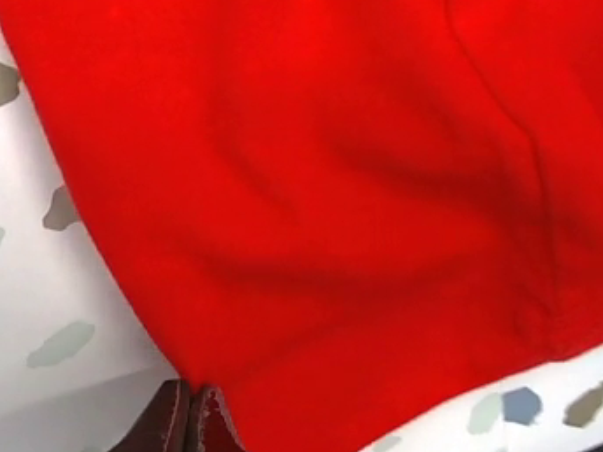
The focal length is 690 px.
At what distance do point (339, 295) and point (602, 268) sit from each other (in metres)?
0.076

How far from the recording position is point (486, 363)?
0.191 metres

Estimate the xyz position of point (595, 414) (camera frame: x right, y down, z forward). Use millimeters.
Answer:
(91, 59, 218)

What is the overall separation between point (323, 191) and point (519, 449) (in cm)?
10.8

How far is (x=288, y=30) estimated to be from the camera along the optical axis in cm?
15.3

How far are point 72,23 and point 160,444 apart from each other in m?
0.084

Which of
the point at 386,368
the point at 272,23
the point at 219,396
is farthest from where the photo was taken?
the point at 386,368

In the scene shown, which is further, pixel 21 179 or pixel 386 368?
pixel 386 368

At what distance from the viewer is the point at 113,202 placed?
0.142 metres

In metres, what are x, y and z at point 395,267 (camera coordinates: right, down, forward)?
(0.022, 0.010, 0.170)

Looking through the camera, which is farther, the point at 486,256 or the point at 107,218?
the point at 486,256

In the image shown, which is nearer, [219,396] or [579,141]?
[219,396]

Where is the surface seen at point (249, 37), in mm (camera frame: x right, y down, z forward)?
(-11, -40, 149)

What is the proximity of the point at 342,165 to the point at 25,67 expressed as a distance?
0.072 metres

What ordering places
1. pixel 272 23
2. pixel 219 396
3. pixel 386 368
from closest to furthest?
pixel 219 396
pixel 272 23
pixel 386 368

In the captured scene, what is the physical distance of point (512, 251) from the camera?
184mm

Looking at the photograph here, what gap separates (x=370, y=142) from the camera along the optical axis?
162mm

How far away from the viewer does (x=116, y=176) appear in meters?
0.141

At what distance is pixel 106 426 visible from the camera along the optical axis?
0.509 ft

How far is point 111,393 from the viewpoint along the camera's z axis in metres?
0.155

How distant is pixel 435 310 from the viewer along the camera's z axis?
0.182m
